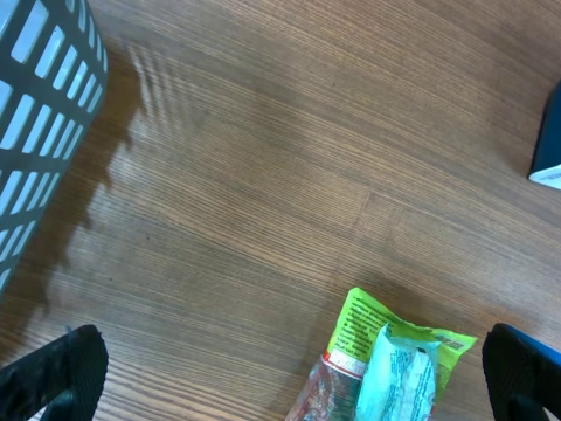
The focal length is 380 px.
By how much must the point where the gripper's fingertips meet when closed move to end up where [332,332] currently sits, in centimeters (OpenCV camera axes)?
(4.5, 7.9, 25.3)

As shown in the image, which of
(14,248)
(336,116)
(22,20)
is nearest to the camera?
(22,20)

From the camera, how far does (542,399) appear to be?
7.1 centimetres

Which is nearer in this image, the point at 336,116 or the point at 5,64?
the point at 5,64

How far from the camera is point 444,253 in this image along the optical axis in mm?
364

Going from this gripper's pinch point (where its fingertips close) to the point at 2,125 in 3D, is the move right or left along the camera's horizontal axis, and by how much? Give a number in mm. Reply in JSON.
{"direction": "left", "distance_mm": 131}

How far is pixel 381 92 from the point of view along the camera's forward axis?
0.347 m

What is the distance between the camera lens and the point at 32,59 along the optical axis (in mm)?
176

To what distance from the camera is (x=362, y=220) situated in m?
0.349

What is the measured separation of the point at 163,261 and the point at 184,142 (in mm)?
101

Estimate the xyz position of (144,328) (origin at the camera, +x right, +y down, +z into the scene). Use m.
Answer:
(-0.113, 0.098, 0.321)

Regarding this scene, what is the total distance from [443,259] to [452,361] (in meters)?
0.100

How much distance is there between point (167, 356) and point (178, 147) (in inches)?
6.93

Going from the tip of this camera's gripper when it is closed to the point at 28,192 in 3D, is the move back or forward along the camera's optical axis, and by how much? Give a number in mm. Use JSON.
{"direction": "forward", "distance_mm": 152}

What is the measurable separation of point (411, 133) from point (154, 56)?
23.7 cm

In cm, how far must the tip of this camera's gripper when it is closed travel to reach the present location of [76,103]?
23.3

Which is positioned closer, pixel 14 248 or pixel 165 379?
pixel 14 248

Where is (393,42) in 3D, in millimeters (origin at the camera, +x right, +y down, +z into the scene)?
(105, -156, 348)

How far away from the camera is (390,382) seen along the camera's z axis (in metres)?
0.312

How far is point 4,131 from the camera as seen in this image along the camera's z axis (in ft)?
0.599

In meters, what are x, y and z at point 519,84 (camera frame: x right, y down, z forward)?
(0.242, -0.127, 0.370)

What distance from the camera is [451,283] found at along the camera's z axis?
36.6cm

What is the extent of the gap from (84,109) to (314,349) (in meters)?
0.272

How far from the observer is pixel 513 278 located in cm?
37.8

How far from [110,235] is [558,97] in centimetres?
43.3

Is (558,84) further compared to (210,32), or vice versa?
(558,84)

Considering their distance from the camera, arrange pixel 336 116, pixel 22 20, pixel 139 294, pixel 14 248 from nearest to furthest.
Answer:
pixel 22 20, pixel 14 248, pixel 139 294, pixel 336 116
